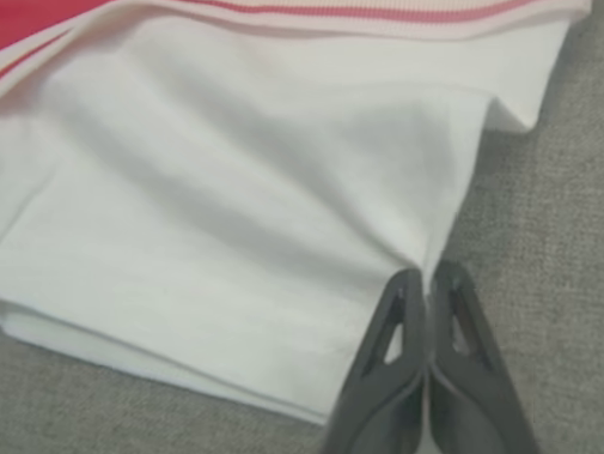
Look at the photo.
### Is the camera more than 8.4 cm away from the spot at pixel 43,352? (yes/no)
Yes

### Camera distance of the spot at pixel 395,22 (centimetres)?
Around 13.0 cm

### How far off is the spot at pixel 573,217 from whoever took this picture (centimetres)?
Around 10.3 cm

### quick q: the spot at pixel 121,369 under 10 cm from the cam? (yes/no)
No

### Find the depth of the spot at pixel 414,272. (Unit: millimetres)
Around 97 mm

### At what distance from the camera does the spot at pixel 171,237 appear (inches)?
Around 5.2 in

